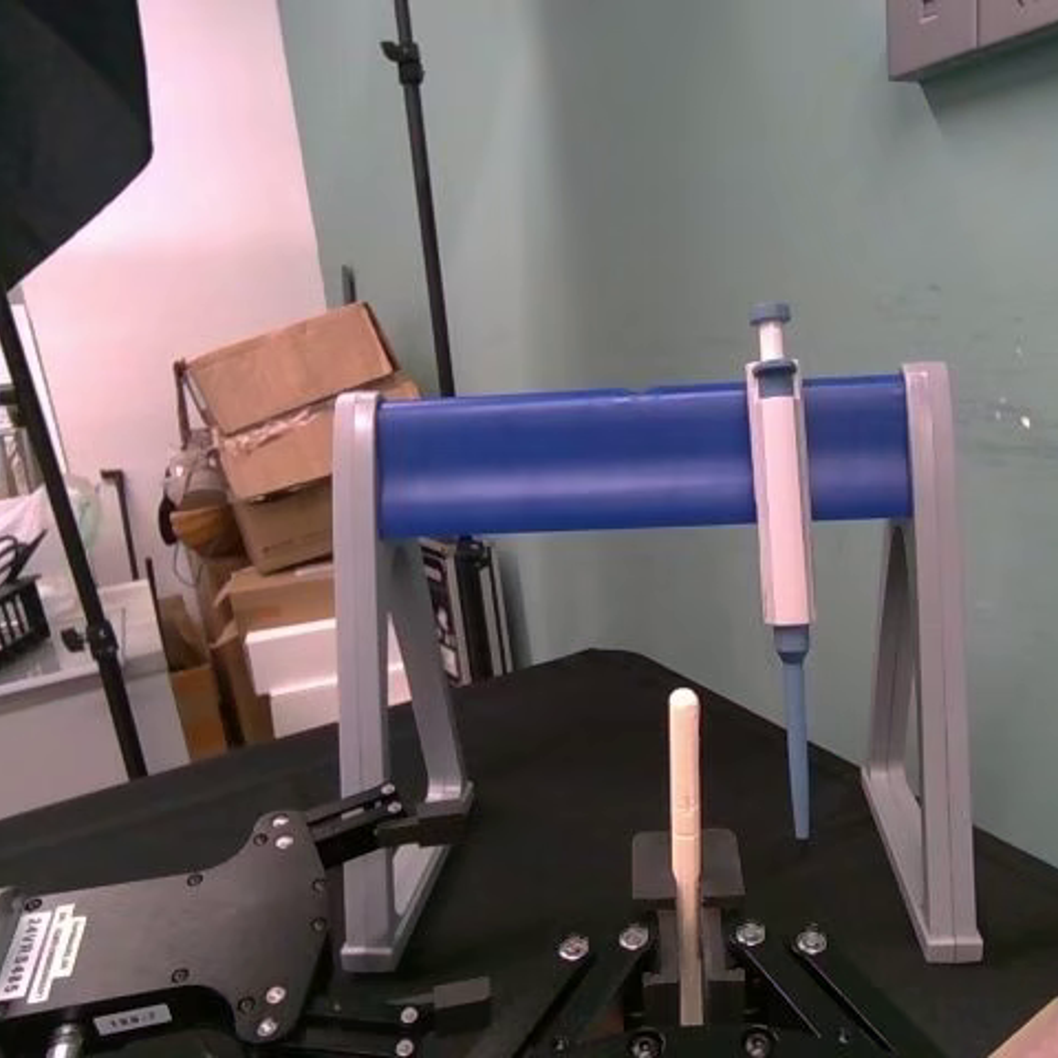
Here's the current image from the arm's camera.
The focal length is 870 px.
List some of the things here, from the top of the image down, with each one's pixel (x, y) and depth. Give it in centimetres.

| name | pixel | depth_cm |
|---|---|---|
| black light stand | [404, 51] | 93.8 |
| cardboard box | [239, 386] | 161.8 |
| white and blue pipette | [774, 393] | 38.6 |
| cardboard box | [294, 448] | 161.2 |
| cardboard box | [281, 532] | 165.5 |
| cardboard box | [214, 574] | 196.6 |
| cardboard box | [254, 600] | 160.5 |
| cardboard box | [195, 688] | 196.2 |
| cardboard box | [252, 710] | 180.9 |

